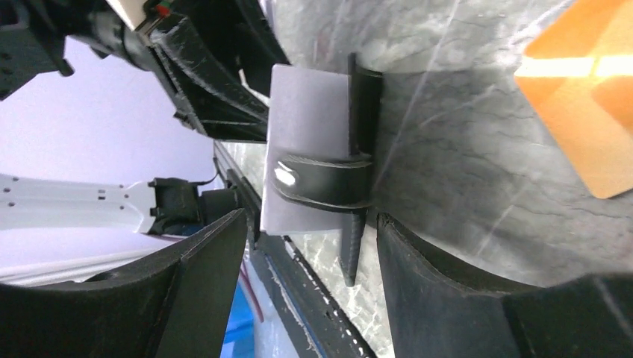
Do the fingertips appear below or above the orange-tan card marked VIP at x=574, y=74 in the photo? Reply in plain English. In the photo, the fingertips are below the orange-tan card marked VIP at x=574, y=74.
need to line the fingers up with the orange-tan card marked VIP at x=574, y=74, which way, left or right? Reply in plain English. The side of the gripper that the orange-tan card marked VIP at x=574, y=74 is on is the right.
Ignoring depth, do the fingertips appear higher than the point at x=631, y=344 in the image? Yes.
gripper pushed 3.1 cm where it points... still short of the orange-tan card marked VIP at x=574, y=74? No.
